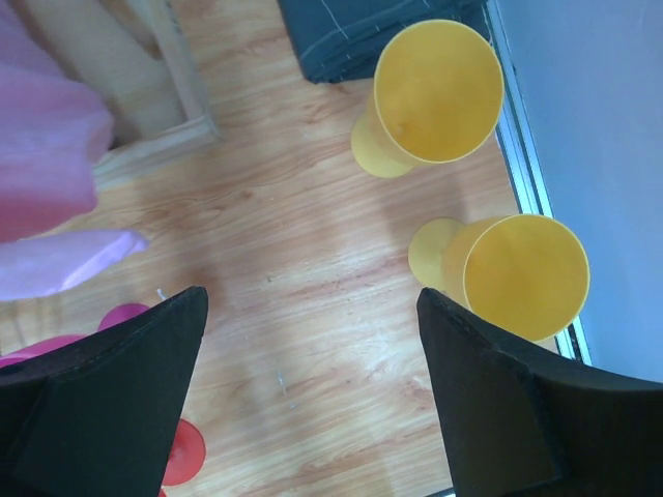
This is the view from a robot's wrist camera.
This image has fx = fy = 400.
(1) How far is the yellow cup near 516,269 displaced sideways from the gripper fingers?
Solution: right 14.9 centimeters
(2) Do we move right or left to line up with the pink garment near 56,124?
Solution: left
